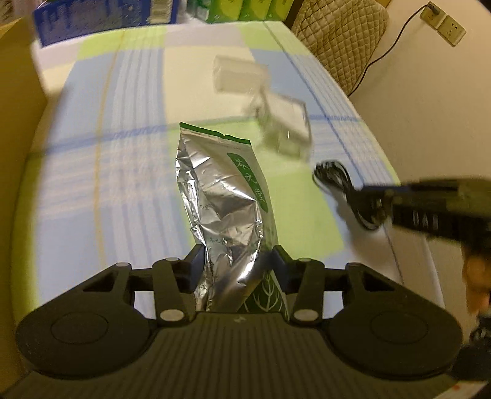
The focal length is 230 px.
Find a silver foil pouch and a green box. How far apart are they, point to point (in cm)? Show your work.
Silver foil pouch: pixel (220, 179), depth ≈ 15.0 cm
Green box: pixel (254, 10), depth ≈ 37.8 cm
Gap in the image plane ≈ 39.2 cm
Depth gap = 37.8 - 15.0 = 22.8 cm
Distance = sqrt(gap in the image plane^2 + depth gap^2) = sqrt(39.2^2 + 22.8^2) = 45.3 cm
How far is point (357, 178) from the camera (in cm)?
26.7
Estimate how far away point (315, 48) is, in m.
0.58
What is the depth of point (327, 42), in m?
0.58
